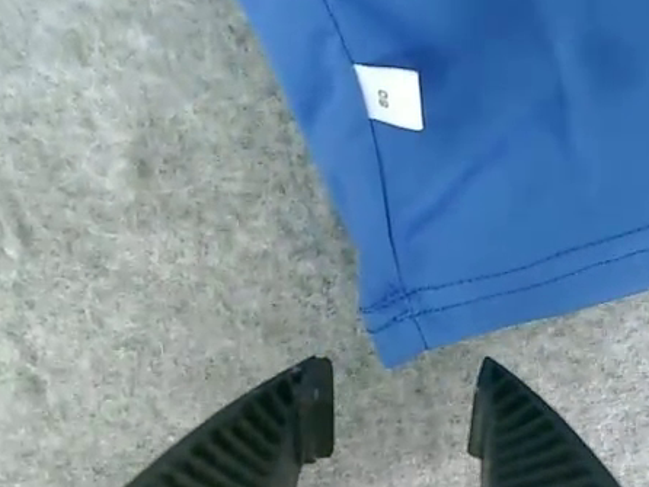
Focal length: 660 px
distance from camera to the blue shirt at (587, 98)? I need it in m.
About 0.157 m
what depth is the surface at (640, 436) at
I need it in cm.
About 22.1 cm
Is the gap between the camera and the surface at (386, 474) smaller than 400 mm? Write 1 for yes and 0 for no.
1
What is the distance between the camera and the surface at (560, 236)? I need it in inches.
About 6.8 in
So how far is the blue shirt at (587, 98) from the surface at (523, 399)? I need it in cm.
About 8.0 cm
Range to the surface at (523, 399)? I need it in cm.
About 11.6 cm
